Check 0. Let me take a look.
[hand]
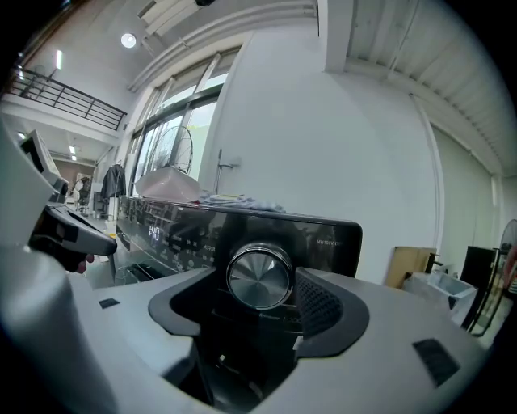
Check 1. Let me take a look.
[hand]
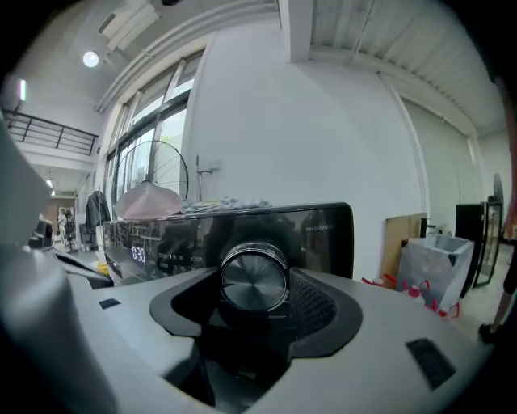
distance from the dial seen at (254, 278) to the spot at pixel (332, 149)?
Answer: roughly 1015 mm
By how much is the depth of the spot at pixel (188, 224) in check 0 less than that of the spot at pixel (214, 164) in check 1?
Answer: 792 mm
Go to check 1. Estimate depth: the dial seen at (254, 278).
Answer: roughly 102 mm
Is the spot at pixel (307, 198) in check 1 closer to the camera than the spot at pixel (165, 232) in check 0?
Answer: no
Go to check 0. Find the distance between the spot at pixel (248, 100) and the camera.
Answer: roughly 965 mm
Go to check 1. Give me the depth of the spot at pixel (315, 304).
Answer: roughly 65 mm
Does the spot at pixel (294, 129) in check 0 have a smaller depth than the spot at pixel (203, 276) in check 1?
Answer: no
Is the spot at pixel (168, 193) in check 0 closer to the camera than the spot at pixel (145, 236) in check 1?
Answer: no
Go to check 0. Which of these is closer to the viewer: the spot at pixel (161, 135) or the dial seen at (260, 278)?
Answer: the dial seen at (260, 278)
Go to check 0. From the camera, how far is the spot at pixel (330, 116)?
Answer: roughly 774 mm
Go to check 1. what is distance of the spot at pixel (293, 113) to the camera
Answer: roughly 820 mm
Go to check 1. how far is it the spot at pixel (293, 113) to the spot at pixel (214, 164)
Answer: roughly 770 mm
